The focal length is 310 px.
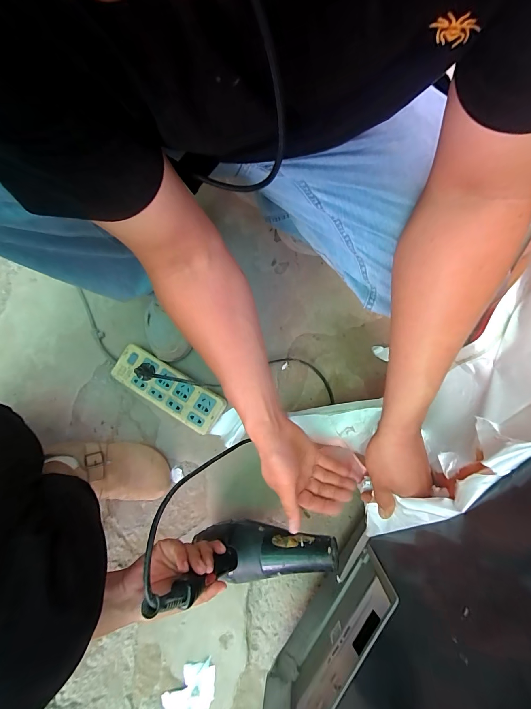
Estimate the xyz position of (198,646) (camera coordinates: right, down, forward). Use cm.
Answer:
(-11.6, 50.9, 54.6)

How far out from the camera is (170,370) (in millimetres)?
605

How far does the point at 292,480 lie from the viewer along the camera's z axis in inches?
15.85

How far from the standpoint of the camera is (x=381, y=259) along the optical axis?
1.224 feet

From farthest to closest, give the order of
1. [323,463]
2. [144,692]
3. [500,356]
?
[144,692] → [323,463] → [500,356]

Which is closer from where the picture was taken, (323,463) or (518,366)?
(518,366)

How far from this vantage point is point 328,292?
0.66 metres

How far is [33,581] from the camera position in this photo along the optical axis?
0.802 ft

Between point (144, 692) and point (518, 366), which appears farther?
point (144, 692)

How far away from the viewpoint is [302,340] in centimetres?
65.0

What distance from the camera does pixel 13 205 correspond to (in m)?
0.27

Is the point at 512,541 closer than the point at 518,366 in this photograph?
No

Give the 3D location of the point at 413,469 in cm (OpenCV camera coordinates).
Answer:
(16.2, 12.7, 34.4)

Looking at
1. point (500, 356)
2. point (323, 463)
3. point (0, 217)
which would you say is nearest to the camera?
point (0, 217)

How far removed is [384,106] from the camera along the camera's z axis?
0.742 ft

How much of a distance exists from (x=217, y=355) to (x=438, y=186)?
27.9cm

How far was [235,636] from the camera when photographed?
547 millimetres

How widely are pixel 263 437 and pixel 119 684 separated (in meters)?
0.54

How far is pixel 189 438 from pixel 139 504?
15.0 cm

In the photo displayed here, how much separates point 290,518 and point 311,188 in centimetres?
42.2

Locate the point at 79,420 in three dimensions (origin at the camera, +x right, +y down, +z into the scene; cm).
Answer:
(-37.3, 13.3, 62.7)

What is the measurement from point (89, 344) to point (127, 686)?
2.014 feet

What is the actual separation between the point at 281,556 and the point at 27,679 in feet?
1.01
